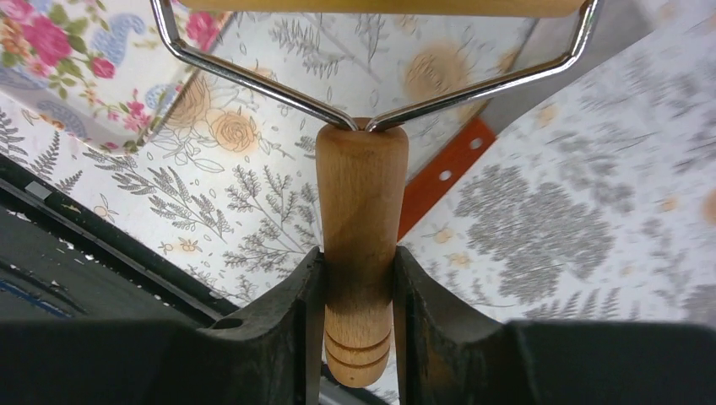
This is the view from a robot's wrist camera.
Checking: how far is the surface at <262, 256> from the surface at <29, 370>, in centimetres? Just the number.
26.2
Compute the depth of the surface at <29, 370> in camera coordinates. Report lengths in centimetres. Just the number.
3.2
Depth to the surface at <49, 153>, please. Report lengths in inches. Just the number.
9.5
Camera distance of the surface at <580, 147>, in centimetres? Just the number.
27.8
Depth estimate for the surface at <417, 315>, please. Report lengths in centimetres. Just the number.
7.9
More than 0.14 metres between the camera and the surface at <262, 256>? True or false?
True.
